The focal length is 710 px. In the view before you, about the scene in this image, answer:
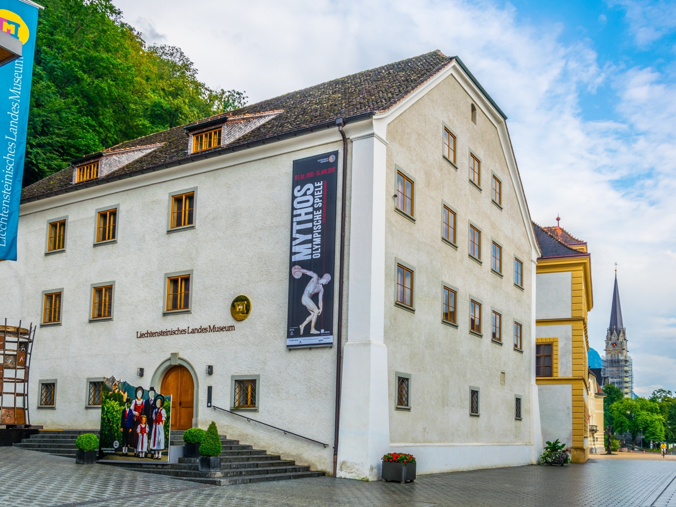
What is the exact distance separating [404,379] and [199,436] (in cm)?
664

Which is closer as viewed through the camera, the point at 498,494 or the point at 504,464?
the point at 498,494

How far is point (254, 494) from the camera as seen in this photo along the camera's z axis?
47.8 ft

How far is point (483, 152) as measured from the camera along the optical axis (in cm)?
2920

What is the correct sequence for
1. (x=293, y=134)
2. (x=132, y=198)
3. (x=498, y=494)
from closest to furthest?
(x=498, y=494) < (x=293, y=134) < (x=132, y=198)

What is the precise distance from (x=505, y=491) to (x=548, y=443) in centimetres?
1602

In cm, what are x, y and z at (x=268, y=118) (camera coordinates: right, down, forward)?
(-242, -467, 2469)

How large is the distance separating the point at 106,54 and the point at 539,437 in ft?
103

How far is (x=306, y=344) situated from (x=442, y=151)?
9218 millimetres

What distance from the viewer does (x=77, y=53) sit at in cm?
3919

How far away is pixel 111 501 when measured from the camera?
42.3 ft

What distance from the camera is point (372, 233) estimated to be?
19.8 metres

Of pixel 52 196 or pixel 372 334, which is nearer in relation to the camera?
pixel 372 334

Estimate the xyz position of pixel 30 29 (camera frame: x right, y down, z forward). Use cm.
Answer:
(-534, -388, 1238)

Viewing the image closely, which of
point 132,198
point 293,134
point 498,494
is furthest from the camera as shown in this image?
point 132,198

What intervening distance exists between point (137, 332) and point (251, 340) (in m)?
5.02

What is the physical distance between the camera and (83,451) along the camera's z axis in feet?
60.8

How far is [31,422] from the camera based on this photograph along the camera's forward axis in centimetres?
2603

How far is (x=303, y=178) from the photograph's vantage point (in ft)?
70.3

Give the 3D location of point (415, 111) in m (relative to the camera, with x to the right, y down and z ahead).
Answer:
(2.52, -4.63, 23.23)

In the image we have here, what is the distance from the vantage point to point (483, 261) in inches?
1108

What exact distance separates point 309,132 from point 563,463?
66.6 ft

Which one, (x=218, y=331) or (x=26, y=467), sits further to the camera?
(x=218, y=331)
